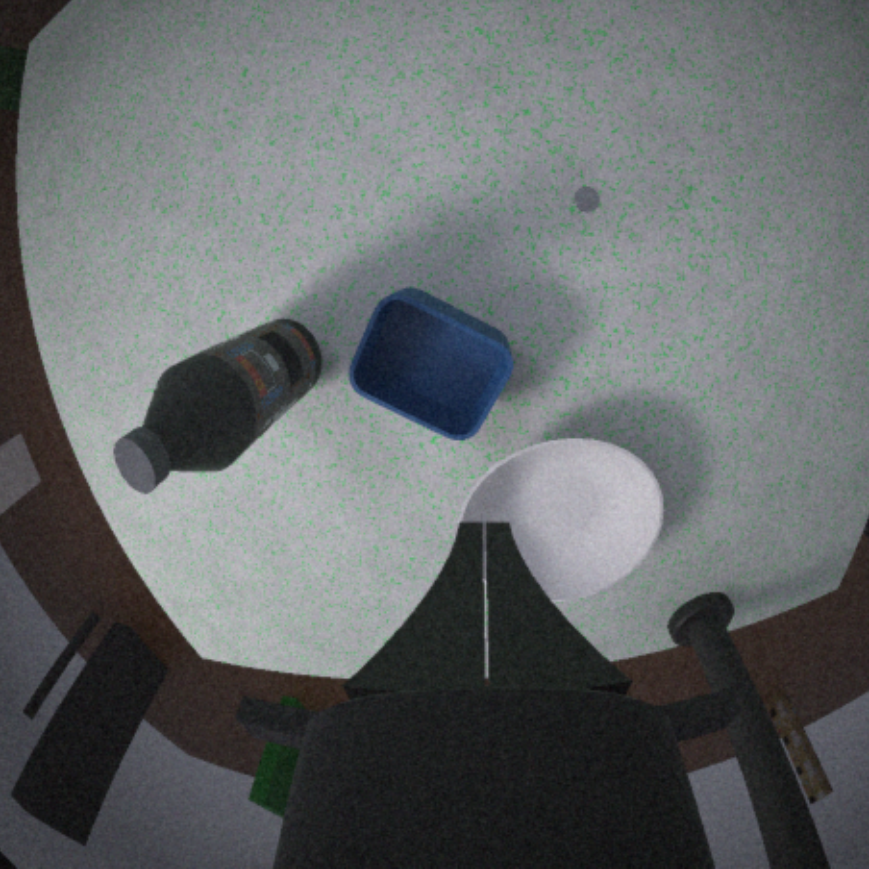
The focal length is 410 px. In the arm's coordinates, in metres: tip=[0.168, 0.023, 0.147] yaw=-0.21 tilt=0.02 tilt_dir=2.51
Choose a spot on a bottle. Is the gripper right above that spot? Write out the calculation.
Bottle: at (220, 402)
Going straight down, the gripper lands at: (486, 348)
Gap right in the image ≈ -0.140 m
Gap up in the image ≈ 0.007 m (as if seen from straight overhead; perspective puts the point's pixel below the landing spot)
Image right, in the arm's axes = (cos(yaw), sin(yaw)) = (cos(-0.21), sin(-0.21)) = (0.978, -0.208)
Image up, in the arm's axes = (-sin(yaw), cos(yaw)) = (0.208, 0.978)
Move = gap right * image right + gap up * image up = -0.140 * (0.978, -0.208) + 0.007 * (0.208, 0.978) = (-0.135, 0.036) m
New position = tip + move = (0.168, 0.023) + (-0.135, 0.036) = (0.033, 0.059) m
Length of the move = sqrt((-0.135)^2 + 0.036^2) = 0.140 m
Lined up (within 0.02 m)? 0.140 >= 0.02, so no
